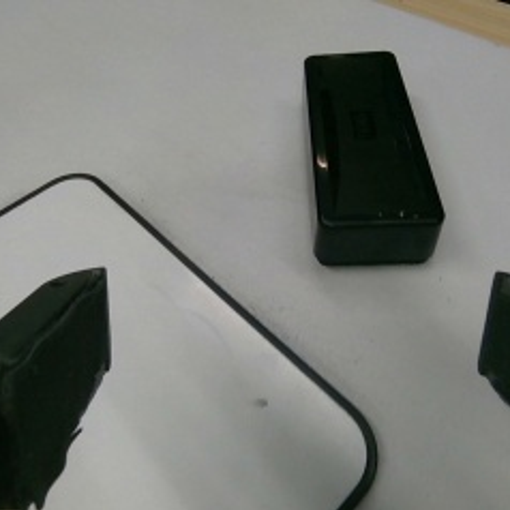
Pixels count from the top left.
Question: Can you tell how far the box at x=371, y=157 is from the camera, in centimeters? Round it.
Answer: 20

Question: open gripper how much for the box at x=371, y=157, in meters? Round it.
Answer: 0.05

